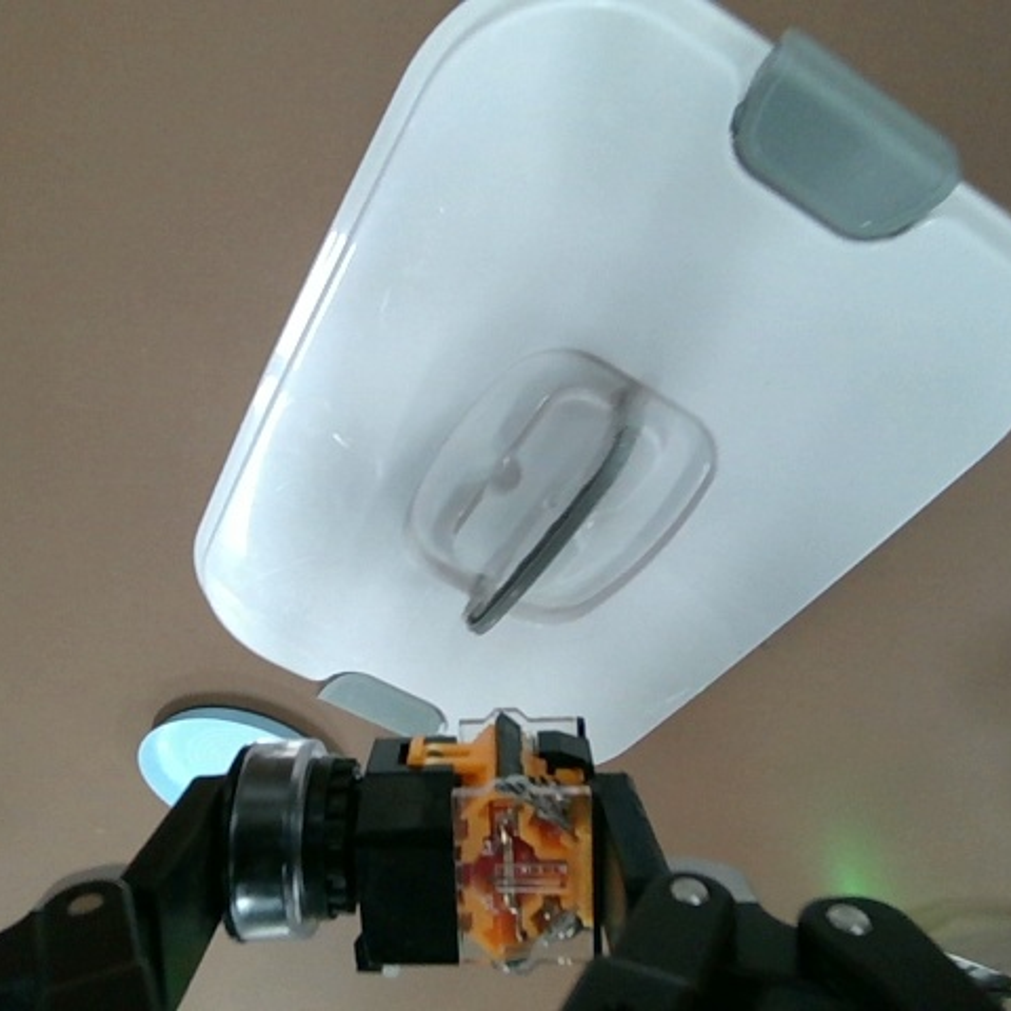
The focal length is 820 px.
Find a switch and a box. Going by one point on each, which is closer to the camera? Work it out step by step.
Switch: at (481, 843), depth ~ 13.9 cm
Box: at (481, 253), depth ~ 26.3 cm
Depths: 13.9 < 26.3
Closer to the camera: switch
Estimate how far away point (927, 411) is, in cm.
27.5
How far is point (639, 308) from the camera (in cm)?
26.7
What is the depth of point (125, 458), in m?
0.535
